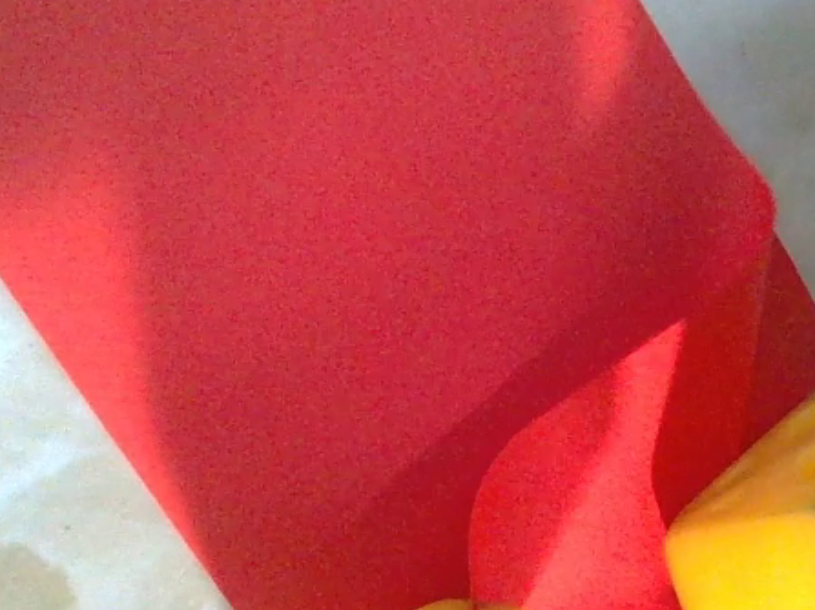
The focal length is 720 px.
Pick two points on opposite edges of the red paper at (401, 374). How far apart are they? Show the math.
Actual span ≈ 9.9 cm
Opposite edges: (177, 526), (733, 149)
Apparent span = √((733 - 177)² + (526 - 149)²) = 672 px
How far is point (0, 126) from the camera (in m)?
0.08
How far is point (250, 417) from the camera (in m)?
0.09
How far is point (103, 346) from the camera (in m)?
0.09
